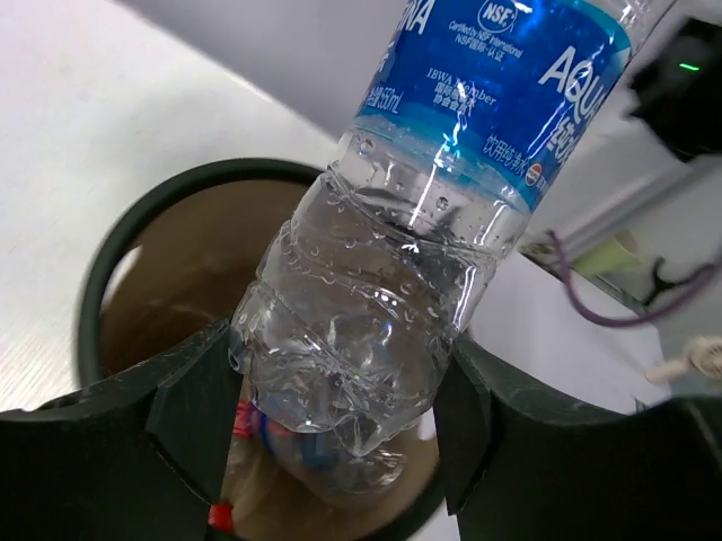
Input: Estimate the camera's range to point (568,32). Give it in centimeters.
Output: about 10.7 centimeters
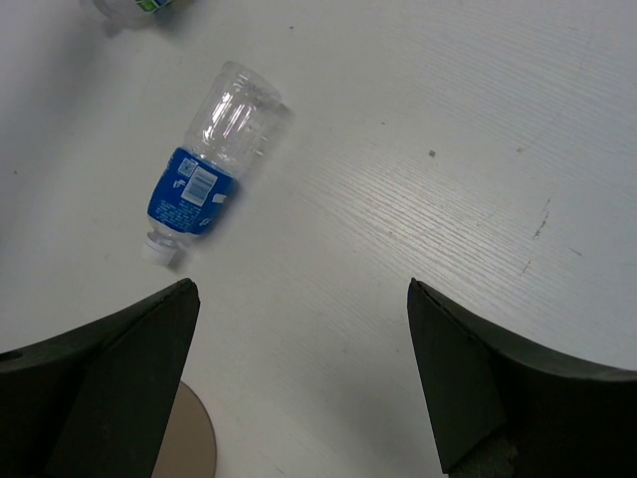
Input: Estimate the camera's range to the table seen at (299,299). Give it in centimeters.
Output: about 37.9 centimeters
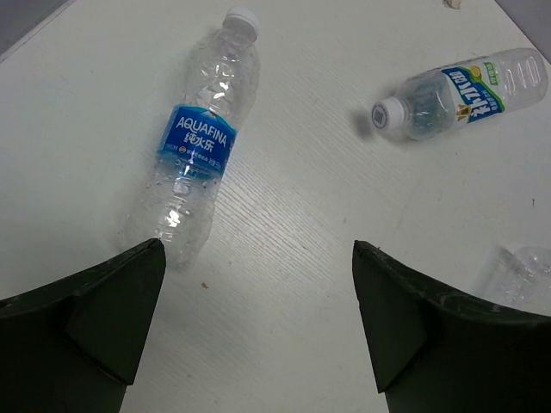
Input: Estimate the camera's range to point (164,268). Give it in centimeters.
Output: about 14.9 centimeters
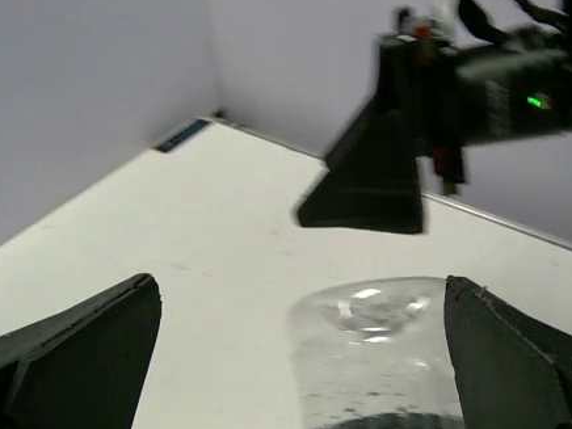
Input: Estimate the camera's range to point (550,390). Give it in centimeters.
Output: about 7.6 centimeters
